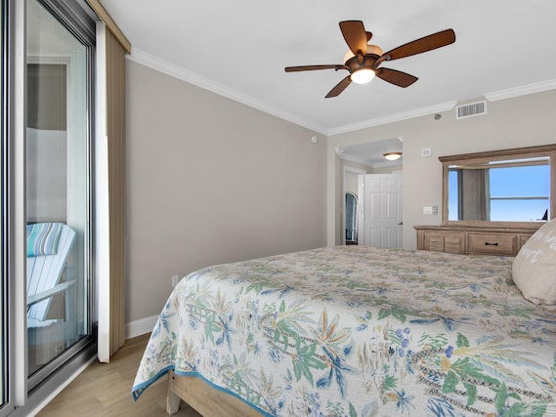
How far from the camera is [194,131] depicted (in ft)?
9.85

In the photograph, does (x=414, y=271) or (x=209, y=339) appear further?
(x=414, y=271)

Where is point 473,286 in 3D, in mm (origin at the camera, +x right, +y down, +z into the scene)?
(864, 347, 1294)

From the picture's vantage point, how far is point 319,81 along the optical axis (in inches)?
124

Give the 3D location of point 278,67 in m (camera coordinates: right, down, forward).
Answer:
(-0.01, -1.44, 2.89)

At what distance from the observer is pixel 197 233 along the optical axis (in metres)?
3.01

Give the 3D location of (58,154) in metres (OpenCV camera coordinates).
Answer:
(-1.53, -0.37, 1.89)

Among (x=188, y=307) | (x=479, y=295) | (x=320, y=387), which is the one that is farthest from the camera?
(x=188, y=307)

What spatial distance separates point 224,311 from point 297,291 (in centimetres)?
37

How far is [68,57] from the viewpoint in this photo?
6.50 feet

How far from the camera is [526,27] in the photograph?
2.32m

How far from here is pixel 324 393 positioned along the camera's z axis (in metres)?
0.98

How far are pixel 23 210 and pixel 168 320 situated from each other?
37.4 inches

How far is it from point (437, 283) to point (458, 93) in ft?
10.3

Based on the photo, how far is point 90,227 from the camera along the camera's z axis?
218cm

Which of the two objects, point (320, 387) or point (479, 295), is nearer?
point (320, 387)

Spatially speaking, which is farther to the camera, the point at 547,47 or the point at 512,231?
the point at 512,231

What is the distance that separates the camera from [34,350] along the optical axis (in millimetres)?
1625

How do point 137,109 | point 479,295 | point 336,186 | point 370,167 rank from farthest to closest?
point 370,167, point 336,186, point 137,109, point 479,295

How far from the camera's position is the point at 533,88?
3340 mm

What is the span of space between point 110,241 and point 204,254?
3.61ft

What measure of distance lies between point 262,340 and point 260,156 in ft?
9.56

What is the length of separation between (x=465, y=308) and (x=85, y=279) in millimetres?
2445
